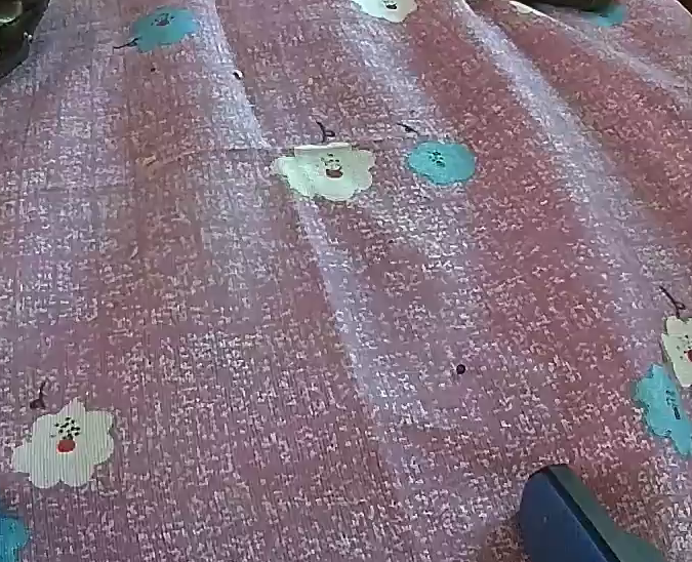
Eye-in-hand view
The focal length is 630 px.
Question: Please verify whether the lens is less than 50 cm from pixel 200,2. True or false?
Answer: True.

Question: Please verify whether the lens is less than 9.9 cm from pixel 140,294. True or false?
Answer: False.

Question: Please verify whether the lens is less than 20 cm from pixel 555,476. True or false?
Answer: True.

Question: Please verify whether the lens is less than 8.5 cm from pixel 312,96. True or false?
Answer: False.

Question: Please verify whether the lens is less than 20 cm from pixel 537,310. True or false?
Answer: True.

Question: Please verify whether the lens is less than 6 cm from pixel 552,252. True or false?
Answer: False.

